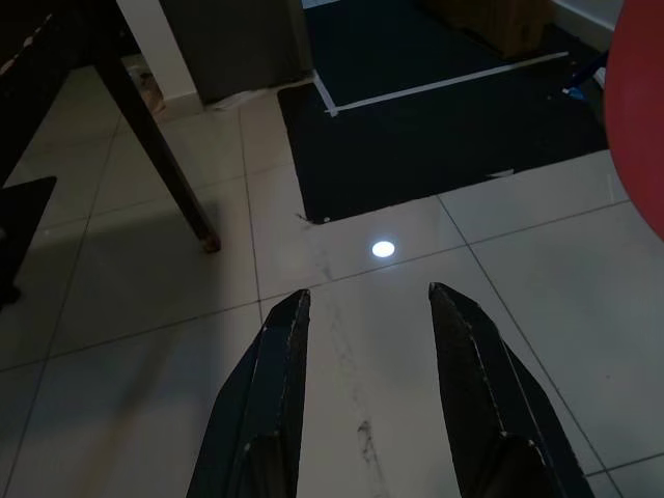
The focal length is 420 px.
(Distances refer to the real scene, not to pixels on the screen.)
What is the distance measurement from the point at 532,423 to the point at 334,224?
3.708 ft

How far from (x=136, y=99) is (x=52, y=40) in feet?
0.956

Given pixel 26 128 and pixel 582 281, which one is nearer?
pixel 26 128

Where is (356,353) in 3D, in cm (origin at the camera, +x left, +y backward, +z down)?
(-4.0, -92.2, 22.3)

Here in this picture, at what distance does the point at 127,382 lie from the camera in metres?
0.961

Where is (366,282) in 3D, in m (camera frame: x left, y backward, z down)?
(-0.071, -1.040, 0.079)

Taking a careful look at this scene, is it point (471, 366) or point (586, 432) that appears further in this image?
point (586, 432)

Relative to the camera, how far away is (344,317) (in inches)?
38.77

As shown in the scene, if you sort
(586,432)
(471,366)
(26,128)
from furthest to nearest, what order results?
1. (586,432)
2. (26,128)
3. (471,366)

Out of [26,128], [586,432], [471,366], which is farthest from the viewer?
[586,432]

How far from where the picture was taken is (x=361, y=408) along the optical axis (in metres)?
0.842

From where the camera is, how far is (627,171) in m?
0.242

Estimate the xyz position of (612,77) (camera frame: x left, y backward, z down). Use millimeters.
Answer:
(-138, -214, -87)

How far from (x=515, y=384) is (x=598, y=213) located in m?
1.165

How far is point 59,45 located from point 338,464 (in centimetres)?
80.9

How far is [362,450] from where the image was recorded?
789 mm

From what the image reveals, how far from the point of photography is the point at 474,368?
80 mm

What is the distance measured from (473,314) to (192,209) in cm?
107.4

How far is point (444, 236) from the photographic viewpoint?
3.601ft

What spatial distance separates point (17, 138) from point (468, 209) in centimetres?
98.2

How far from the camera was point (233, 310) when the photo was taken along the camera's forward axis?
105.0cm

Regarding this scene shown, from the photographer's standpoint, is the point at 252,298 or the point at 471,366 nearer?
the point at 471,366

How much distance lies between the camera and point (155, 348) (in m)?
1.012
